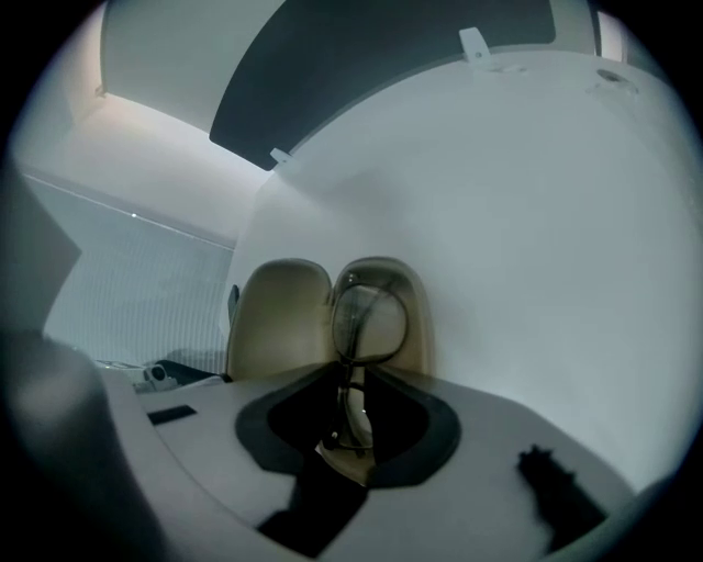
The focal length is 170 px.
Question: Quick one: depth of the open tan clamshell case @ column 275, row 322?
[1] 12.9 centimetres
[2] 7.0 centimetres
Answer: [1]

Question: Quick one: depth of the point at column 438, row 202?
[1] 11.7 centimetres
[2] 6.5 centimetres
Answer: [1]

Question: Quick one: depth of the point at column 328, row 348?
[1] 43.8 centimetres
[2] 23.5 centimetres
[3] 12.6 centimetres
[4] 81.6 centimetres
Answer: [3]

Question: Quick one: depth of the point at column 406, row 225?
[1] 7.4 centimetres
[2] 13.2 centimetres
Answer: [2]

Question: Quick one: depth of the point at column 240, row 225?
[1] 108.7 centimetres
[2] 64.6 centimetres
[3] 38.4 centimetres
[4] 22.8 centimetres
Answer: [2]

Question: Quick one: depth of the point at column 458, row 165?
[1] 17.8 centimetres
[2] 28.8 centimetres
[3] 11.1 centimetres
Answer: [3]

Question: Depth of the point at column 465, row 273 from the viewer?
[1] 3.7 centimetres
[2] 9.7 centimetres
[3] 5.9 centimetres
Answer: [2]

